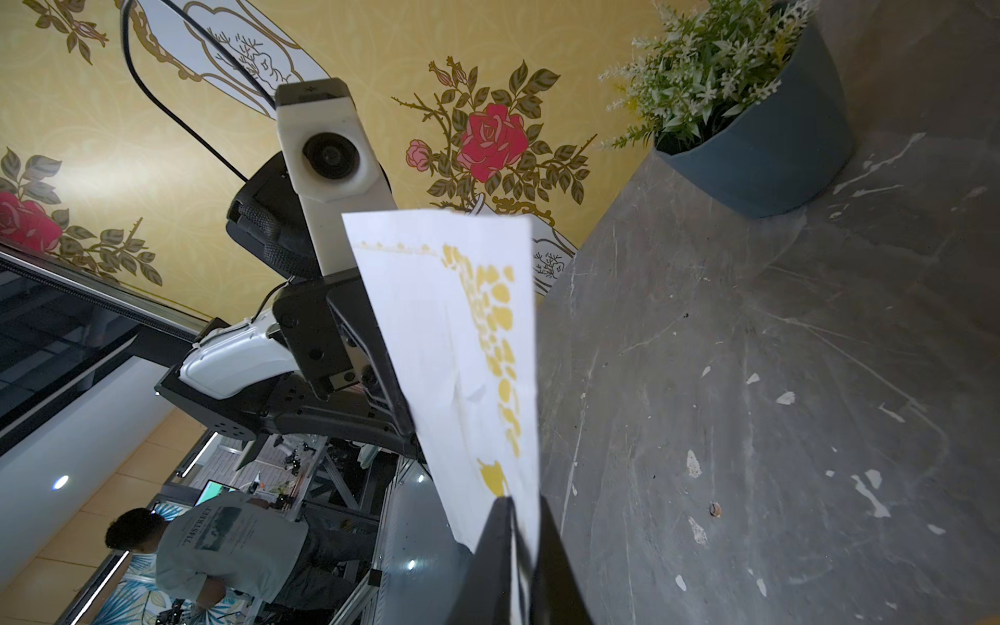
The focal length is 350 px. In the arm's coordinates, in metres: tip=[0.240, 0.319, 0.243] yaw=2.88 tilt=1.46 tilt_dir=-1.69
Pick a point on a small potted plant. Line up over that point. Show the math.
Small potted plant: pixel (757, 136)
Where the gripper would land: below the image
Offset right in the image ≈ 0.145 m
Offset up in the image ≈ 0.249 m
Image right, in the arm's axes = (cos(yaw), sin(yaw)) = (cos(2.88), sin(2.88)) = (-0.966, 0.259)
Image up, in the arm's axes = (-sin(yaw), cos(yaw)) = (-0.259, -0.966)
Move = offset right × image right + offset up × image up = 0.145 × (-0.966, 0.259) + 0.249 × (-0.259, -0.966) = (-0.205, -0.203) m
New position = tip + move = (0.240, 0.319) + (-0.205, -0.203) = (0.035, 0.116) m
Distance to move = √((-0.205)² + (-0.203)²) = 0.289 m
Lined up before moving (within 0.02 m)? 0.289 ≥ 0.02, so no
